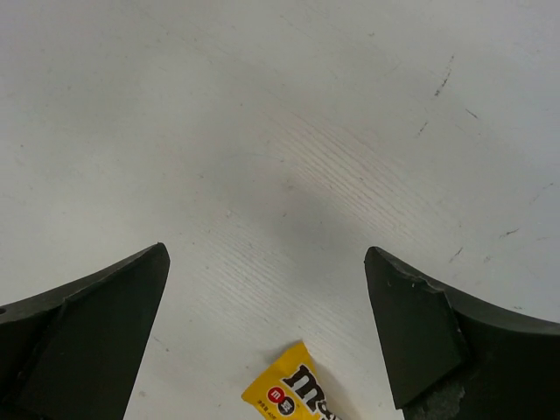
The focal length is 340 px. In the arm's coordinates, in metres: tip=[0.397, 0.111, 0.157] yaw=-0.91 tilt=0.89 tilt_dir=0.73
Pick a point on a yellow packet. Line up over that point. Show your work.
Yellow packet: at (286, 391)
Spot straight below the gripper: (286, 235)
Offset right in the picture ≈ 0.002 m
Offset up in the picture ≈ -0.114 m
Picture right, in the arm's axes = (cos(yaw), sin(yaw)) = (cos(-0.91), sin(-0.91)) = (0.614, -0.790)
Picture up, in the arm's axes = (-sin(yaw), cos(yaw)) = (0.790, 0.614)
Move = offset right × picture right + offset up × picture up = 0.002 × (0.614, -0.790) + (-0.114) × (0.790, 0.614) = (-0.089, -0.072) m
New position = tip + move = (0.397, 0.111) + (-0.089, -0.072) = (0.308, 0.039) m
Length of the move = √((-0.089)² + (-0.072)²) = 0.114 m
Lined up before the move (within 0.02 m)? 0.114 ≥ 0.02, so no
